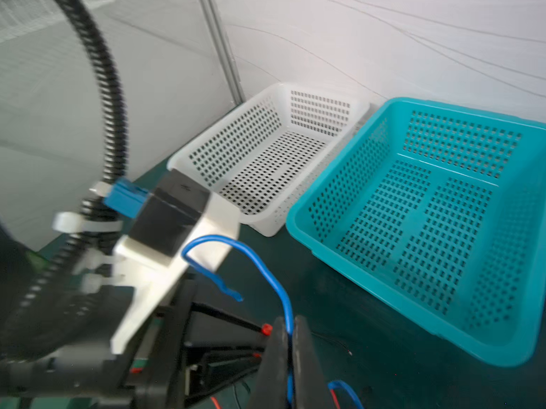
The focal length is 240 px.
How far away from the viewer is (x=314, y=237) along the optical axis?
36.8 centimetres

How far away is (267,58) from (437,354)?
2.213ft

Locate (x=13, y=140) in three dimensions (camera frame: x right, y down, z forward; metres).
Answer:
(-0.497, -0.116, 0.492)

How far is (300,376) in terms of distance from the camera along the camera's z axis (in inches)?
2.65

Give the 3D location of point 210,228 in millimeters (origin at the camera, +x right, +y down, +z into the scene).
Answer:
(-30, 11, 120)

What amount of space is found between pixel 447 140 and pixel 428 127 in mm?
39

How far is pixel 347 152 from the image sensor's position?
37.4 centimetres

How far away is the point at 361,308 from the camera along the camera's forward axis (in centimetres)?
32.9

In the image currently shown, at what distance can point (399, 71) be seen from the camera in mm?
422

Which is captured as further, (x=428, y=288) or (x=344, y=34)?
(x=344, y=34)

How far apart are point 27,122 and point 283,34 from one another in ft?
1.817

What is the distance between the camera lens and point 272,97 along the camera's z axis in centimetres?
58.6

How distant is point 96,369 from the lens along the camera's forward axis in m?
0.132

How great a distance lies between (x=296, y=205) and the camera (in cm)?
33.0

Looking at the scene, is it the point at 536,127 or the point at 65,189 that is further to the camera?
the point at 65,189

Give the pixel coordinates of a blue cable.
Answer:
(261,265)

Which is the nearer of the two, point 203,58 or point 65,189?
point 65,189

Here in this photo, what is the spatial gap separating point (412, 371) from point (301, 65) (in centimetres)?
58.7
